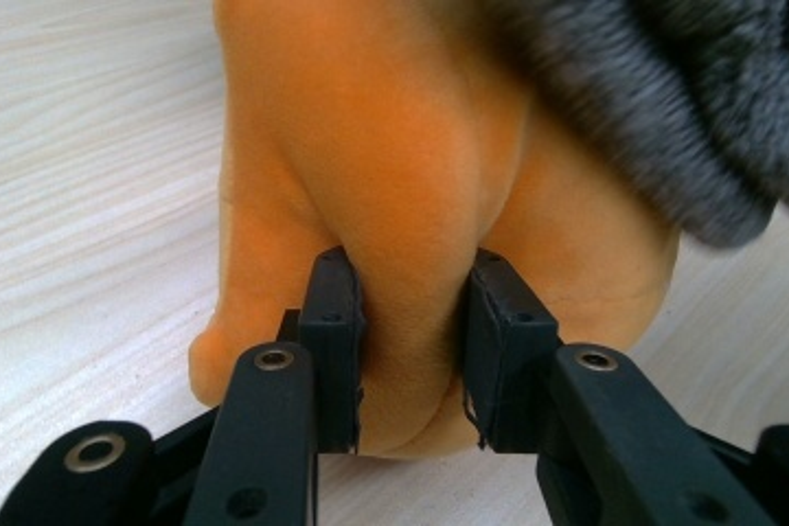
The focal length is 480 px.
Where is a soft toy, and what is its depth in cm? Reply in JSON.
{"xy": [404, 158], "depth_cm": 9.7}
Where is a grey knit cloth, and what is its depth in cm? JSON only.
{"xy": [687, 82], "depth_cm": 9.6}
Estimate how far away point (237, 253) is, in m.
0.110
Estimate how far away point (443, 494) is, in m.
0.150
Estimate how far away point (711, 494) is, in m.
0.048
